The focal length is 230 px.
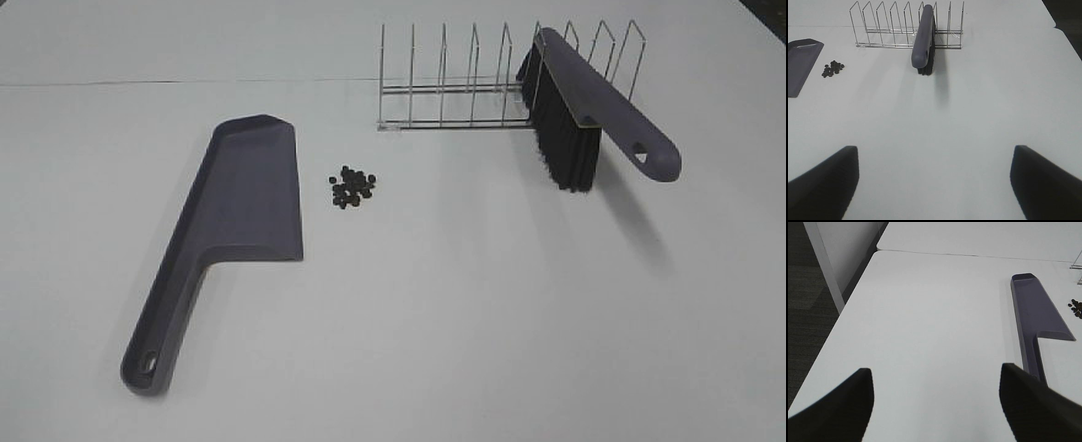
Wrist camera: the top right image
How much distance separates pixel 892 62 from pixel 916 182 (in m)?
0.340

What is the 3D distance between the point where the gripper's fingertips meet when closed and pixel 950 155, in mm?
296

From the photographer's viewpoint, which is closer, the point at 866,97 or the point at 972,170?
the point at 972,170

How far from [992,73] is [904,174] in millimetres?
320

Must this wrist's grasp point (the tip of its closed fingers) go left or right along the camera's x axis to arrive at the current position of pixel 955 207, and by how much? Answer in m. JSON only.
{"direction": "right", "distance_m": 0.030}

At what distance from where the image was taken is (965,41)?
25.97 inches

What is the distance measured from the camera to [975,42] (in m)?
0.658

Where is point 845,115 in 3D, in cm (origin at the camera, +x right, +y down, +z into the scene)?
(-18.7, 2.8, 48.2)

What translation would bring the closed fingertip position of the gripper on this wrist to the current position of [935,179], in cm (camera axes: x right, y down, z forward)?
(0.1, 9.7, 25.8)

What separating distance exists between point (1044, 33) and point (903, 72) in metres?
0.429

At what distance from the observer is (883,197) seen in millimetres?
362

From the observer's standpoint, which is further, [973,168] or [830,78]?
[830,78]

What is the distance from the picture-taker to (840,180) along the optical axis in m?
0.098

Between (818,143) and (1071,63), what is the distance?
1.969 feet

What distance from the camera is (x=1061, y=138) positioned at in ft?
1.399

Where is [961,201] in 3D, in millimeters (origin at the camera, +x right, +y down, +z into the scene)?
(40, 153, 354)

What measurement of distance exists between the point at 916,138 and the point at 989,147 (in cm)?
13.5

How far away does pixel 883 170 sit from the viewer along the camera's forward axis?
0.393 m

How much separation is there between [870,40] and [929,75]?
0.807 ft

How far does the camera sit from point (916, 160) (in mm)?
404

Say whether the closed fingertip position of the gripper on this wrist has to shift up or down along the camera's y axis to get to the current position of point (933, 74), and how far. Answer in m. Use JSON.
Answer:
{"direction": "up", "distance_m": 0.100}

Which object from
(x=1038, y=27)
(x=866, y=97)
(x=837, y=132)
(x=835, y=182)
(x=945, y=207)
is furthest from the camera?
(x=1038, y=27)

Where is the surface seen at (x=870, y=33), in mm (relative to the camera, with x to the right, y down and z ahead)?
(-197, -212, 709)

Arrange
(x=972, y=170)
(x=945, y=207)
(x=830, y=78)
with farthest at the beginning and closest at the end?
(x=830, y=78) > (x=972, y=170) > (x=945, y=207)

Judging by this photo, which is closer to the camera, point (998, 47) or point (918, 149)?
point (918, 149)

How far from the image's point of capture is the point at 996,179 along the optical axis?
0.376 meters

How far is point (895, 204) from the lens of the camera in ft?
1.164
